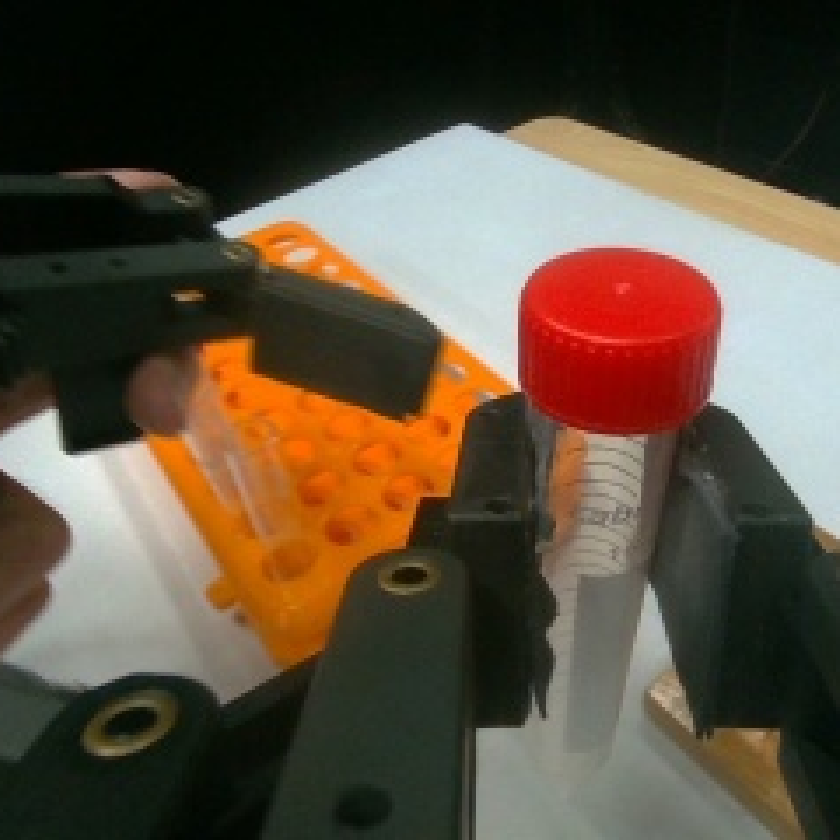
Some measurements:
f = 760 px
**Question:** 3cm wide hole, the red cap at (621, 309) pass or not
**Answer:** yep

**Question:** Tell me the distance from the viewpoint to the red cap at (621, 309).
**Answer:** Looks like 6.7cm.

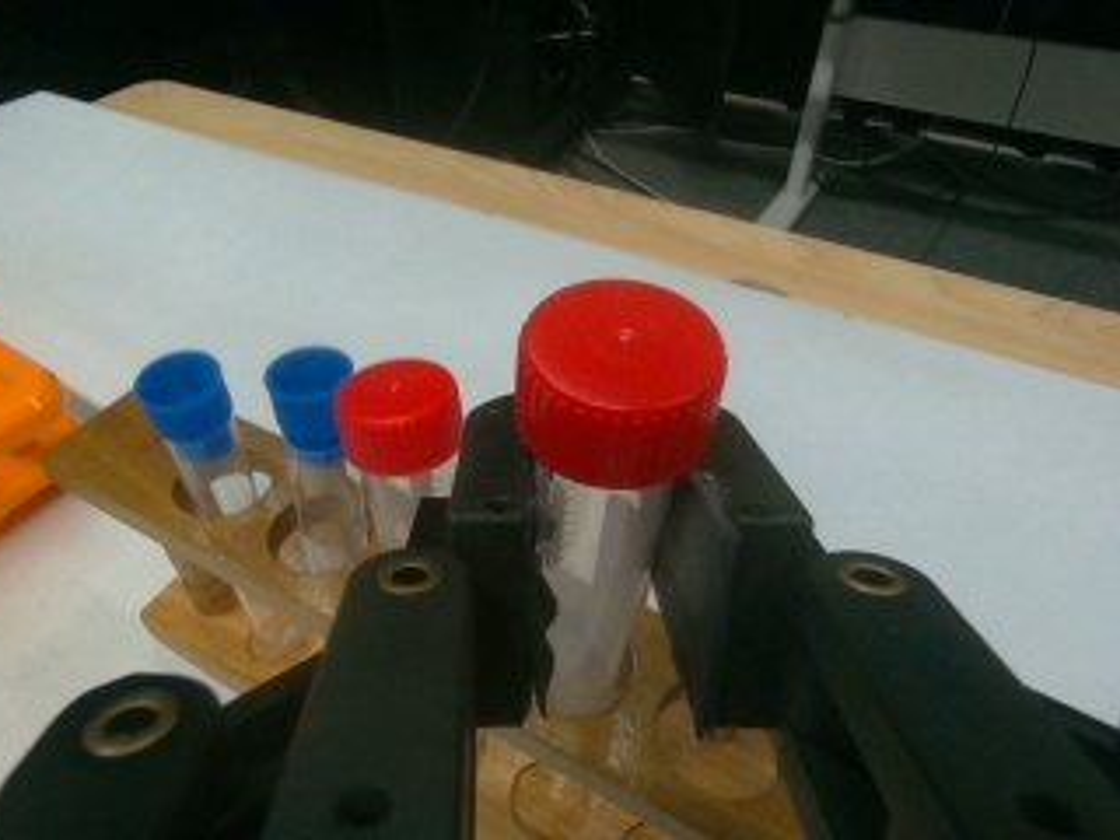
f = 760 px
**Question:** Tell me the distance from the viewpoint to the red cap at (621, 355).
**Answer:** Looks like 7.6cm.

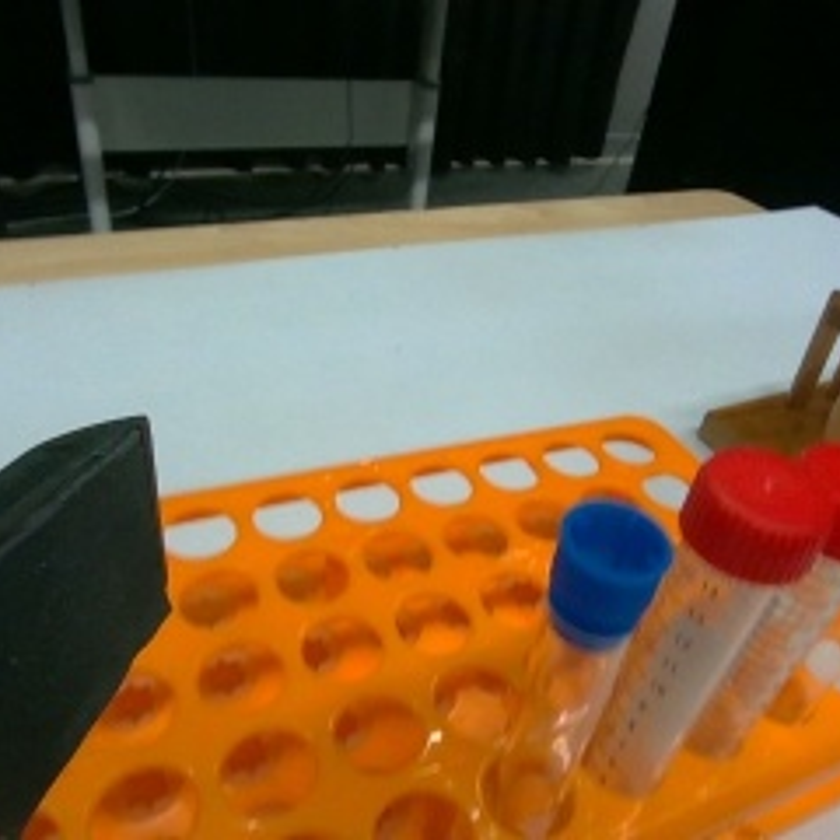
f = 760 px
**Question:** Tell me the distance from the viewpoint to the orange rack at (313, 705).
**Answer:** Looks like 15.7cm.

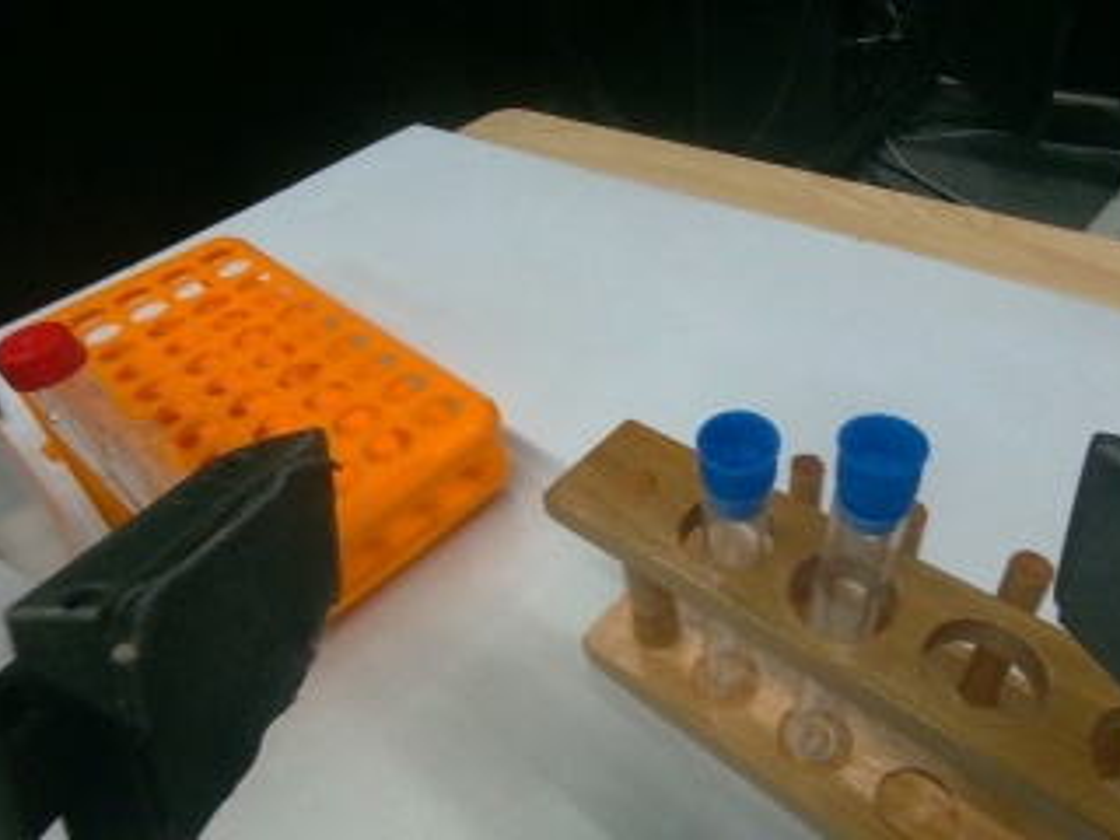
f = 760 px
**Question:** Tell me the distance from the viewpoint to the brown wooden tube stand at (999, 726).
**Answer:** Looks like 13.8cm.

